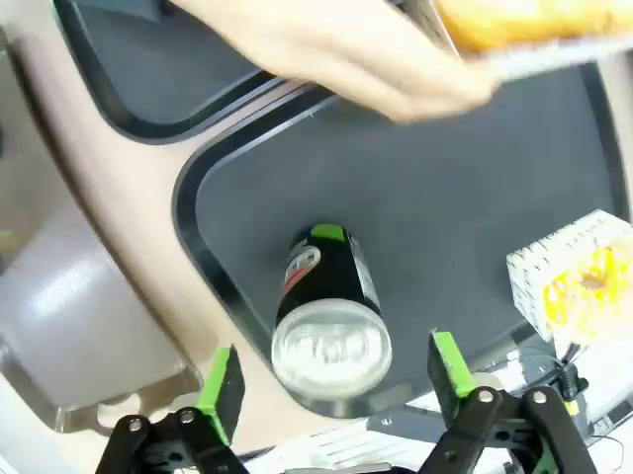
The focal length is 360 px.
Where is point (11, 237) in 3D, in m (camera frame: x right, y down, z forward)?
(-0.289, -0.004, 0.253)

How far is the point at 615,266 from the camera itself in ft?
0.642

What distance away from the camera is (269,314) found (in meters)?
0.272

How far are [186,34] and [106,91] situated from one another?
0.071 meters

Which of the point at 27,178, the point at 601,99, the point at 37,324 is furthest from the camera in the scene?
the point at 37,324

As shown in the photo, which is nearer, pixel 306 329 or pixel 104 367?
pixel 306 329

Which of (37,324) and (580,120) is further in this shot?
(37,324)

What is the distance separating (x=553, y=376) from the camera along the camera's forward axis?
0.473 meters

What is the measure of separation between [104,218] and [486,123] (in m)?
0.291

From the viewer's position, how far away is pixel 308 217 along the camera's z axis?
0.245m

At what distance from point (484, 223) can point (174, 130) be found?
0.228m

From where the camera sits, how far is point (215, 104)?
217mm

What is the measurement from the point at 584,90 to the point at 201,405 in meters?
0.312

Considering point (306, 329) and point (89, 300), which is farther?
point (89, 300)

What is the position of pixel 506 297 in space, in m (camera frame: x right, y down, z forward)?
(0.158, 0.047, 0.267)

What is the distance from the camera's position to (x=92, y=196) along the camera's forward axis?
241 millimetres

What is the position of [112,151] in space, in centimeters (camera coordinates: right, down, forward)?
(-15.0, -6.6, 22.9)

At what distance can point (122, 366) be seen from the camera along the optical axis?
0.973 feet

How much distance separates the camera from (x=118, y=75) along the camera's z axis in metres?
0.208

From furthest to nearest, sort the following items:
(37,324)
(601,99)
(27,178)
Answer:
(37,324)
(27,178)
(601,99)

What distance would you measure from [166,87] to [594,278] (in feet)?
1.066

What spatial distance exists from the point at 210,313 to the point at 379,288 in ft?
0.439

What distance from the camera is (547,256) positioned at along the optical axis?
0.226 meters
